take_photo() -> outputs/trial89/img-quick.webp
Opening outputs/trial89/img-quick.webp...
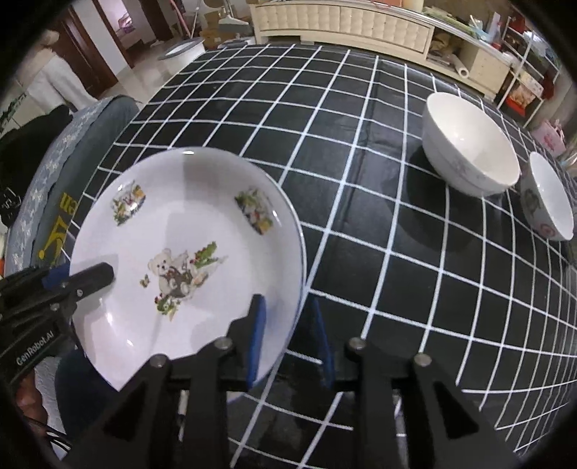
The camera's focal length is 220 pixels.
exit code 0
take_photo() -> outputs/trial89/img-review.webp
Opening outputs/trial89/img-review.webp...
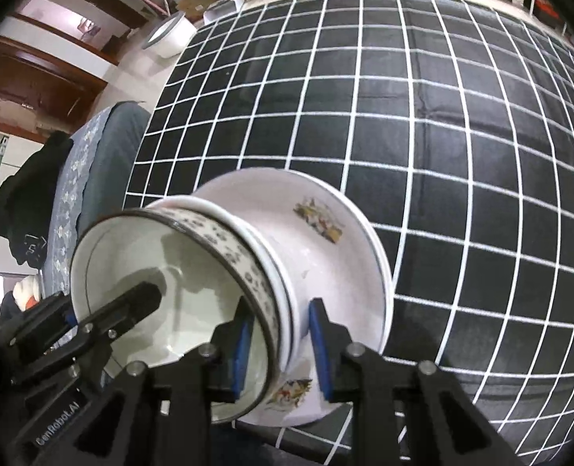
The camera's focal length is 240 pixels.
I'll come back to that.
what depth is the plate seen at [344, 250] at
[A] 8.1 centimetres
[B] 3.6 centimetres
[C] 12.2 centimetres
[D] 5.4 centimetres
C
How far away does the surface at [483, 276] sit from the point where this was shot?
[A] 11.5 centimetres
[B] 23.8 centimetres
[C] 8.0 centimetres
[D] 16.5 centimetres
A
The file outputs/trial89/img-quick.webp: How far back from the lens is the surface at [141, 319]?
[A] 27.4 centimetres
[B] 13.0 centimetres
B
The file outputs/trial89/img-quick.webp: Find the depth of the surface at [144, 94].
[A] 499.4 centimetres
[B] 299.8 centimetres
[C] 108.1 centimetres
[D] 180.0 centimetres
C
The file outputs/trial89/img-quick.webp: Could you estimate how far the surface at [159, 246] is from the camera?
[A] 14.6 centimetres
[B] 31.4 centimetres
A
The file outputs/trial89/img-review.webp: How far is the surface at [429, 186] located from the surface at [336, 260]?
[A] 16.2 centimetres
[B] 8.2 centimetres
B
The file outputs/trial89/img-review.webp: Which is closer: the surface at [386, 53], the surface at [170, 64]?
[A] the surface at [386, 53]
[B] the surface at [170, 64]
A
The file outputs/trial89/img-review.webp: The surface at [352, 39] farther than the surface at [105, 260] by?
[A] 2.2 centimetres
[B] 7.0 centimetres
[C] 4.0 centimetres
B
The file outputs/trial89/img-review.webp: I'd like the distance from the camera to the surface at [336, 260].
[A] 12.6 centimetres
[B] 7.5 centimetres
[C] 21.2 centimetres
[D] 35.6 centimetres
A
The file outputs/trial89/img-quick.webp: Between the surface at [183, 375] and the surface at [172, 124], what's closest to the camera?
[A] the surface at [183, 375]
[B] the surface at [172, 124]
A
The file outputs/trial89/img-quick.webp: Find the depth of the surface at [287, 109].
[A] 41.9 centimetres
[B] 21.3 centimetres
B
